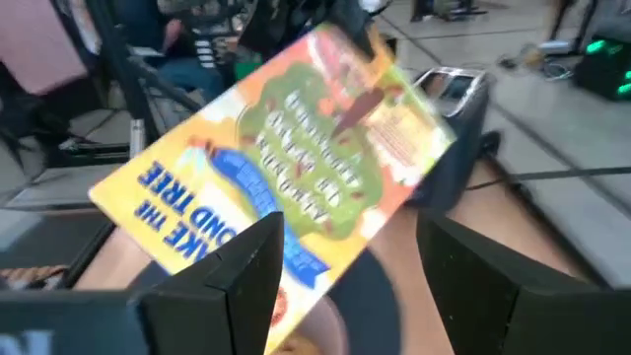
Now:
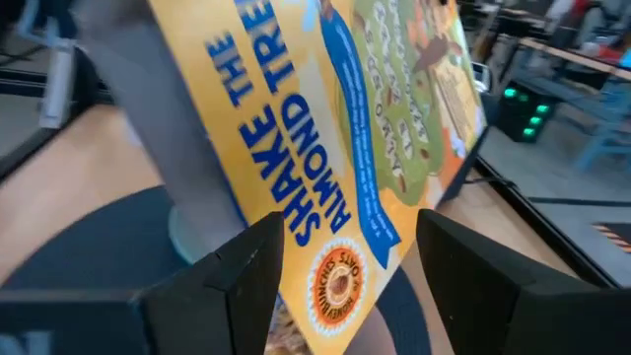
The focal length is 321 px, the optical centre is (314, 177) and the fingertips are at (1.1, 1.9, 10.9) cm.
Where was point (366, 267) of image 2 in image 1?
[290, 292]
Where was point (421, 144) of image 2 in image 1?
[351, 189]
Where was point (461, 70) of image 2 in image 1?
[404, 106]
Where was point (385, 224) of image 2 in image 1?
[309, 259]
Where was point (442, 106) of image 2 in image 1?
[378, 148]
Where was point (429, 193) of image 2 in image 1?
[364, 226]
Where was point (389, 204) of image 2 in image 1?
[314, 244]
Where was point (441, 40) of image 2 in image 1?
[371, 93]
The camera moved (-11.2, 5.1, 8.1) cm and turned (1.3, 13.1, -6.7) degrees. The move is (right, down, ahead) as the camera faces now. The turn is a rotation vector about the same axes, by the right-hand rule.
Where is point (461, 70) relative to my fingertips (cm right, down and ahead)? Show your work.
Same point in image 1: (404, 106)
Lens distortion: small
With the camera's turn undone = (404, 106) rotated by (-1.3, -13.1, 6.7) degrees = (335, 123)
Parallax in x = 335 - 461 = -126 px
Pixels from centre = 335 - 314 = 21 px
Depth = (focal length * move right - pixels from centre * move ahead) / parallax = (321 * (-11.2) - 21 * 8.1) / (-126) = (-3595.2 - 170.1) / (-126) = -3765.3 / (-126) = 29.9 cm
Right of the camera: about 13.9 cm
Down from the camera: about -10.0 cm
From the fingertips = (right, down, depth) - fingertips = (13.9, -10.0, 29.9) - (1.1, 1.9, 10.9) = (12.8, -11.9, 19.0) cm
Would the fingertips close on that exact spot? no
